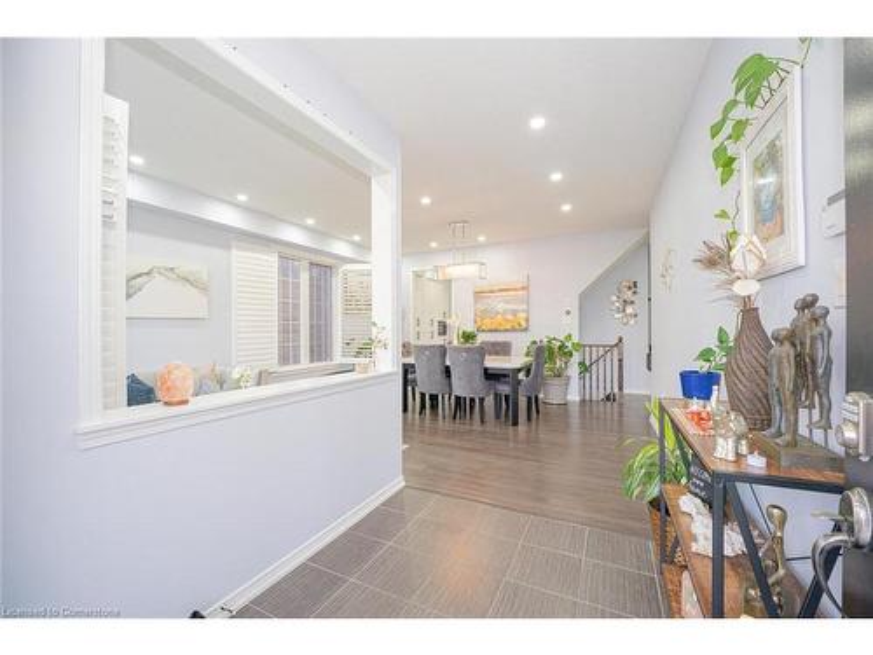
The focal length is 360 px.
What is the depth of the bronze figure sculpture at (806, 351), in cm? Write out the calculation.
Edges: (805, 294), (801, 407)
Actual size ≈ 25.2 cm
Size in the image = √((805 - 801)² + (407 - 294)²) = 113 px
Depth = focal length × actual size / size in the image = 360 × 25.2 / 113 = 80.3 cm
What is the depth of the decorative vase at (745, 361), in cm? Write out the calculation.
Edges: (751, 306), (751, 430)
Actual size ≈ 34.0 cm
Size in the image = 430 - 306 = 124 px
Depth = focal length × actual size / size in the image = 360 × 34.0 / 124 = 98.7 cm
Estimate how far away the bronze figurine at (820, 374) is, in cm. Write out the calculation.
Edges: (820, 304), (824, 430)
Actual size ≈ 26.6 cm
Size in the image = √((824 - 820)² + (430 - 304)²) = 126 px
Depth = focal length × actual size / size in the image = 360 × 26.6 / 126 = 76.0 cm
